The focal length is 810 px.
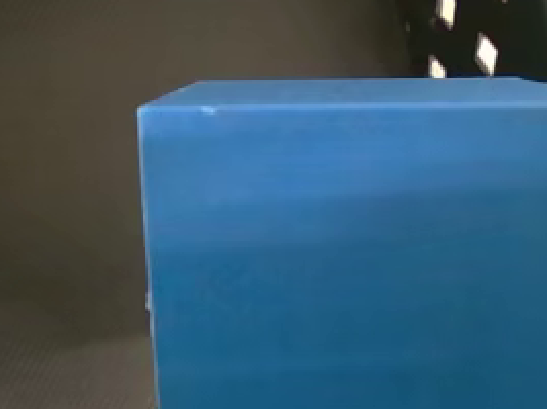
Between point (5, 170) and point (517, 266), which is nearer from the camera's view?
point (517, 266)

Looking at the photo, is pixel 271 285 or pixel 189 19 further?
pixel 189 19

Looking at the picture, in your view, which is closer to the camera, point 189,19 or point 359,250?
point 359,250

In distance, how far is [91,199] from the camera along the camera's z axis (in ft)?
0.581

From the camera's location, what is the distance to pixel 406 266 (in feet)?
0.223

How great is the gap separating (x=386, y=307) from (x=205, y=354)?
16mm

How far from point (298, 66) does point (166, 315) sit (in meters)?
0.125

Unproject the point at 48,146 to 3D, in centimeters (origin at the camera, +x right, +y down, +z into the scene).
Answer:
(-4.8, -1.2, 17.6)

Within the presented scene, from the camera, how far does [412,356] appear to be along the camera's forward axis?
2.74 inches

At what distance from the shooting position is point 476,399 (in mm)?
70

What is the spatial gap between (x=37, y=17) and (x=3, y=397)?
0.270ft

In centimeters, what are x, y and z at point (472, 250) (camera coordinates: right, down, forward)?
(1.7, 0.4, 6.8)

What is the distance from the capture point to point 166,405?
71 mm

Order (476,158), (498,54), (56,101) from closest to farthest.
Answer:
1. (476,158)
2. (498,54)
3. (56,101)

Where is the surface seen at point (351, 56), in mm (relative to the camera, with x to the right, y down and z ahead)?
(18, -33, 189)

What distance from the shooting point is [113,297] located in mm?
178

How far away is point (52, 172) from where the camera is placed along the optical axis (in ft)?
0.576

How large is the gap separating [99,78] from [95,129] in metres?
0.011

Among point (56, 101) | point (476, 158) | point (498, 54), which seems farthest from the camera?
point (56, 101)

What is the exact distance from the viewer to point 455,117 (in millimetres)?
66

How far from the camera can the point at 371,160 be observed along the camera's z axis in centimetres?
6.6
